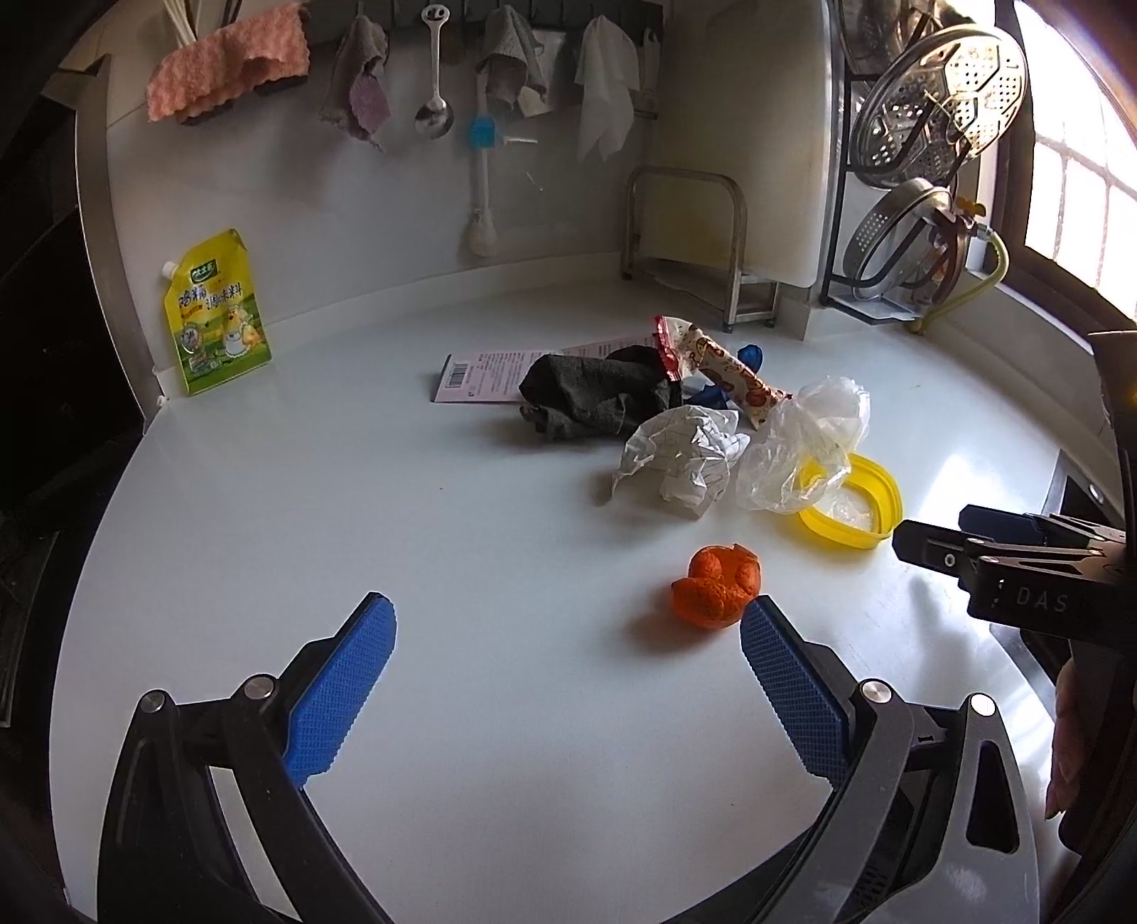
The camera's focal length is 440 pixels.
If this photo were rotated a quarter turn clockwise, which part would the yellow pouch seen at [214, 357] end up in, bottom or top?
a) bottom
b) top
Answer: b)
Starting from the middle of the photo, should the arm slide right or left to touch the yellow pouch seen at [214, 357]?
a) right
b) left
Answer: b)
